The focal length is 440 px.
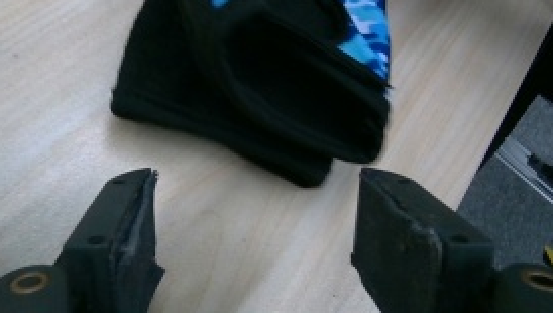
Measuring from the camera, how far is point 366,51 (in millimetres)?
163

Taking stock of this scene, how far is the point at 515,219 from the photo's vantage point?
1.17m

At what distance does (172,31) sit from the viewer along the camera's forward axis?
0.14 metres

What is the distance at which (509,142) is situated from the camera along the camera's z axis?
4.245 ft

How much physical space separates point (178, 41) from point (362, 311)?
101 mm

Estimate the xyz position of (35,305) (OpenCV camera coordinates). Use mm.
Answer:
(-34, 21, 57)

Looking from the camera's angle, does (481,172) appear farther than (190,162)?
Yes

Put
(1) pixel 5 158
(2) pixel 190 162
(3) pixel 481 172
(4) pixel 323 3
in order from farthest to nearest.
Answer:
(3) pixel 481 172 → (4) pixel 323 3 → (2) pixel 190 162 → (1) pixel 5 158

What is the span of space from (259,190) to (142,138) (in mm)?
39

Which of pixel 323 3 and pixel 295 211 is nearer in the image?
pixel 295 211

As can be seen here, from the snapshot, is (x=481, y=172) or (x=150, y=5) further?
(x=481, y=172)

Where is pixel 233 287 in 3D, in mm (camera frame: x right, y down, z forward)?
(-12, 36, 119)

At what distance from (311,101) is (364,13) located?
53 mm

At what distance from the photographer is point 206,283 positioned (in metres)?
0.12

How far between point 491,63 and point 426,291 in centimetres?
17.2

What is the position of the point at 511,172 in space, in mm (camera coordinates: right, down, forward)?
(620, 45, 1249)

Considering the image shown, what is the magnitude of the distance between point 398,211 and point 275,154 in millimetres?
60

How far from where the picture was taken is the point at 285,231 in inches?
5.28

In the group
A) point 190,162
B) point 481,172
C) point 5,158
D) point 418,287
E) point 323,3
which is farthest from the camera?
point 481,172

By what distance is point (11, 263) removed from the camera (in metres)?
0.10

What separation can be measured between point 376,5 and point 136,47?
0.10m

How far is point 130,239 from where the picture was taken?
7.3 centimetres

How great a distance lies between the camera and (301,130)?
13.7 cm
